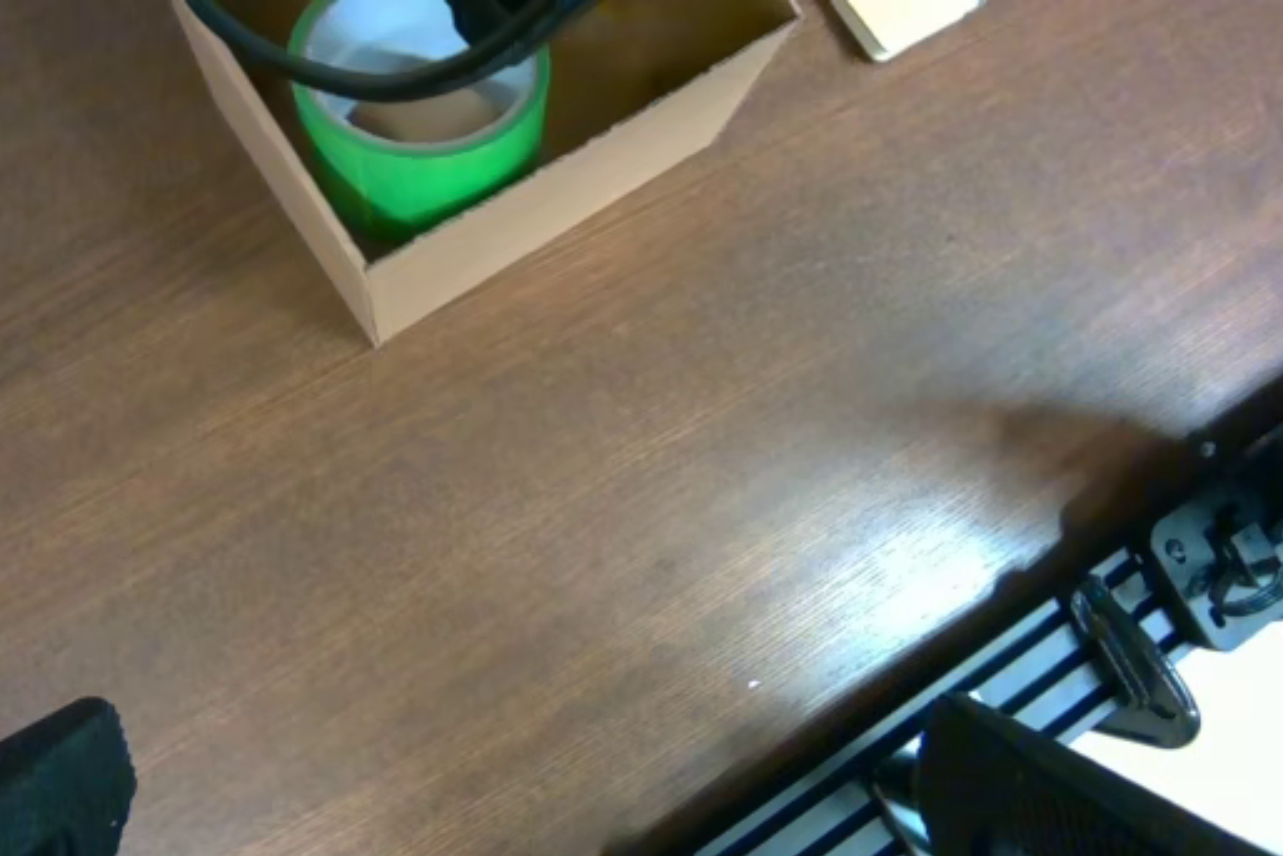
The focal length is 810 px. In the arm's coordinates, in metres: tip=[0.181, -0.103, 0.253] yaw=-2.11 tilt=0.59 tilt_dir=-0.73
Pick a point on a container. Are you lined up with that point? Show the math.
Container: at (557, 185)
Where the gripper would land: (454, 599)
Gap right in the image ~ 0.034 m
Gap up in the image ~ 0.160 m
Image right, in the arm's axes = (cos(yaw), sin(yaw)) = (cos(-2.11), sin(-2.11)) = (-0.513, -0.858)
Image up, in the arm's axes = (-sin(yaw), cos(yaw)) = (0.858, -0.513)
Move = gap right * image right + gap up * image up = 0.034 * (-0.513, -0.858) + 0.160 * (0.858, -0.513) = (0.120, -0.111) m
New position = tip + move = (0.181, -0.103) + (0.120, -0.111) = (0.301, -0.214) m
Distance to move = sqrt(0.120**2 + (-0.111)**2) = 0.163 m
Lined up (within 0.02 m)? 0.163 >= 0.02, so no
